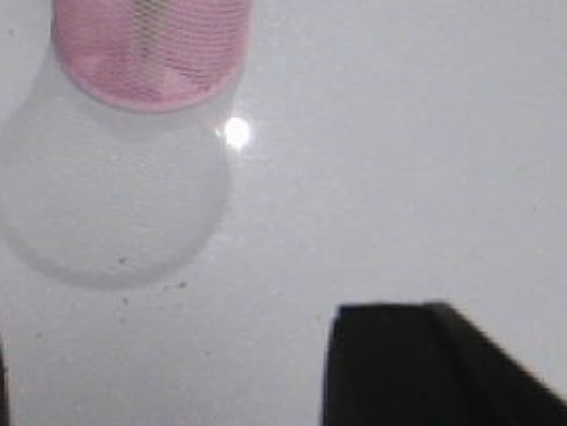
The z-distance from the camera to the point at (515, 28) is 451 mm.
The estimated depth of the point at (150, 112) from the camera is 401 mm.
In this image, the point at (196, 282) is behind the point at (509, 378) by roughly 272 mm.
